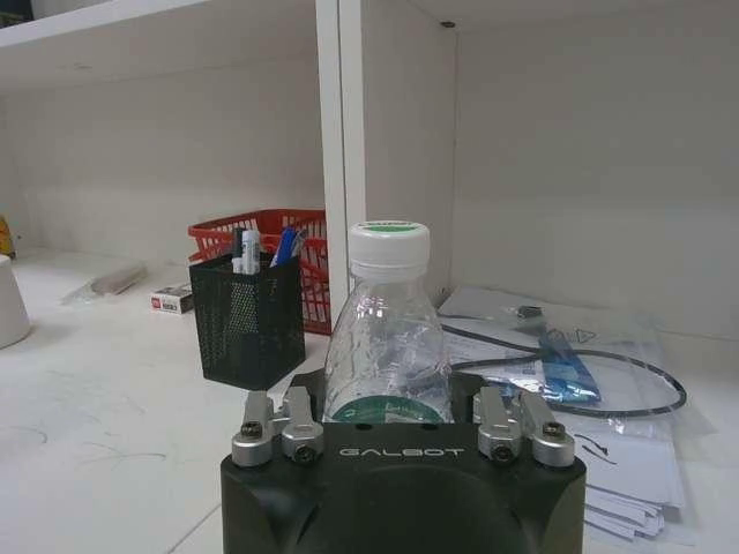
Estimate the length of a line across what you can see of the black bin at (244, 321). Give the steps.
Real size ≈ 9.6 cm
Edges: (196, 325), (301, 318)
Size in pixels = √((301 - 196)² + (325 - 318)²) = 105 px
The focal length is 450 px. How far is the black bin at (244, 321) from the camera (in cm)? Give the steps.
Distance from the camera = focal length × real size / size in pixels = 450 × 9.6 / 105 = 41.1 cm
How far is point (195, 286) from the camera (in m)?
0.400
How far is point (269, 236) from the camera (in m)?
0.472
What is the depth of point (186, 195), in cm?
77.8
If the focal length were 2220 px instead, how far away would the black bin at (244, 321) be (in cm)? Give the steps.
Distance from the camera = focal length × real size / size in pixels = 2220 × 9.6 / 105 = 203.0 cm
